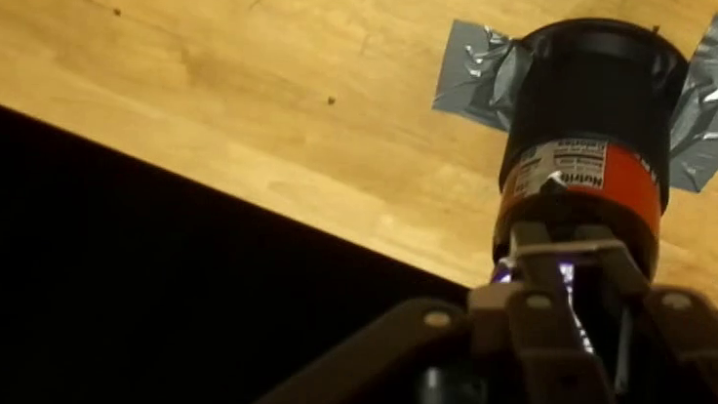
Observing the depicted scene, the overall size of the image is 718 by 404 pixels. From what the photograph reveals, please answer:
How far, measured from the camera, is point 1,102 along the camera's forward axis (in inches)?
21.04

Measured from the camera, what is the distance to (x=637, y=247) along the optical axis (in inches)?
10.93

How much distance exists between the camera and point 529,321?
0.120m

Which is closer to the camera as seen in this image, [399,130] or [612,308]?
[612,308]

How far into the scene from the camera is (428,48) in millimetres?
378

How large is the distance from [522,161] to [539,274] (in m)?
0.181

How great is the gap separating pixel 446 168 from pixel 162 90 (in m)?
0.188

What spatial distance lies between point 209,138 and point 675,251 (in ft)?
1.052

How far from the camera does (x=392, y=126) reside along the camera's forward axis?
43.5cm

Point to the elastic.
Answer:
[573, 246]

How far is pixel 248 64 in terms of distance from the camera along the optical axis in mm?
428

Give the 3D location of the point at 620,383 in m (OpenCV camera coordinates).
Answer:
(0.050, 0.034, 0.133)

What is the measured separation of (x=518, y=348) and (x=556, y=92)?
0.238 metres

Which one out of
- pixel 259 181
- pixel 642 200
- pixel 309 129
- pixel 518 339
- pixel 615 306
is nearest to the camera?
pixel 518 339

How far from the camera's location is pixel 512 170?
0.320 m

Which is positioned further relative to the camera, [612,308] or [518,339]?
[612,308]

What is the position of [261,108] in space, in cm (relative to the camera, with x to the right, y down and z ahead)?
(-6.0, -5.9, 45.6)

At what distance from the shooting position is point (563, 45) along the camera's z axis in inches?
13.33
